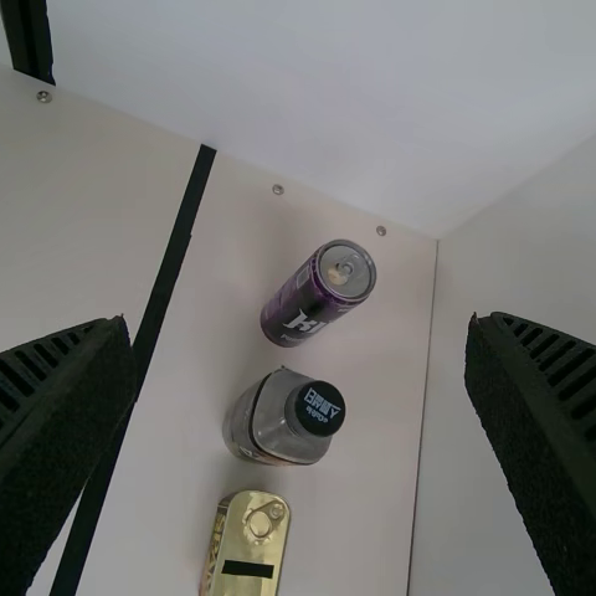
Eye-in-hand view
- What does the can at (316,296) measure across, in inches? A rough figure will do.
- 2 in
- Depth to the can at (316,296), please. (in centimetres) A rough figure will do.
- 40 cm
